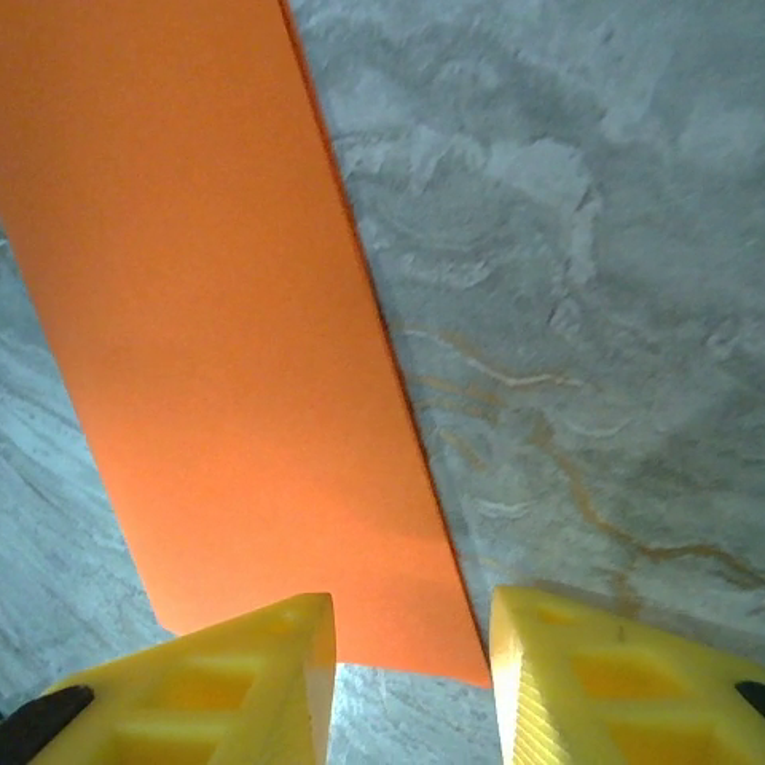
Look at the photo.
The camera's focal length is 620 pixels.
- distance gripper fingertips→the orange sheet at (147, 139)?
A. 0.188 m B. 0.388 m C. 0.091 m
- C. 0.091 m
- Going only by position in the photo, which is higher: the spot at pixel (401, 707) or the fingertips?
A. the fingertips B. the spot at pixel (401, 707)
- A. the fingertips
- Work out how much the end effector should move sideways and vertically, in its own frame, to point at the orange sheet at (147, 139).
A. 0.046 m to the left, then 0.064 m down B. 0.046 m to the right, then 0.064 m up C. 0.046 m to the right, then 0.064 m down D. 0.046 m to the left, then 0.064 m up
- D. 0.046 m to the left, then 0.064 m up
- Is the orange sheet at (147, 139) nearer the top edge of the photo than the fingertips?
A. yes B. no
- A. yes
